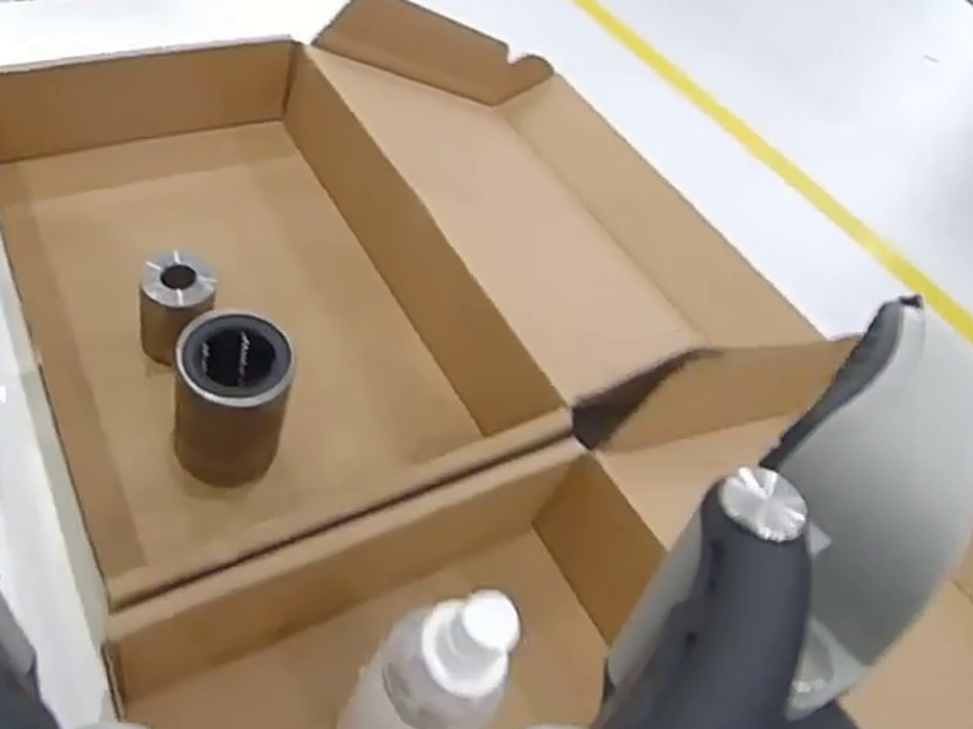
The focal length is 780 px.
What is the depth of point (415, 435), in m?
0.405
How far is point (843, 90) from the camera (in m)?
2.121
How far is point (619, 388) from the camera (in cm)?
35.0
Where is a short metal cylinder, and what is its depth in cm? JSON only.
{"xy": [231, 362], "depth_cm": 35.0}
